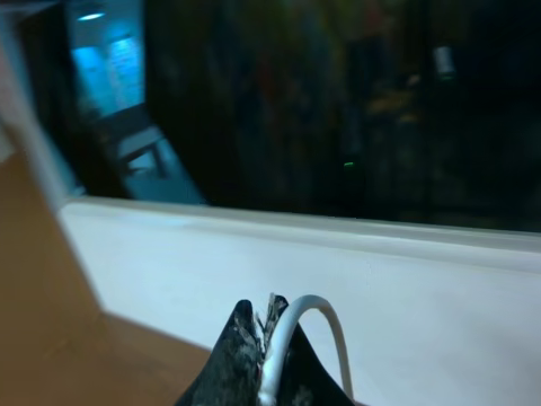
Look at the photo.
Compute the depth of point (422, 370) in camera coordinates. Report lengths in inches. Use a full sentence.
The distance from the camera to point (422, 370) is 23.3 inches.
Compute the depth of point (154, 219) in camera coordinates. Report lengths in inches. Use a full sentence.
The distance from the camera to point (154, 219) is 30.5 inches.
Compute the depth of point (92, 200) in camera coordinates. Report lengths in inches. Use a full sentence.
The distance from the camera to point (92, 200) is 37.8 inches.
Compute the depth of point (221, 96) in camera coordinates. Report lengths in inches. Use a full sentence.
The distance from the camera to point (221, 96) is 27.9 inches.
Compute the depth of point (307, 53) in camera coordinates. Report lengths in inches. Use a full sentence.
The distance from the camera to point (307, 53) is 23.5 inches.
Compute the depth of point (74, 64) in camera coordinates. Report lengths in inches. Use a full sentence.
The distance from the camera to point (74, 64) is 31.8 inches.
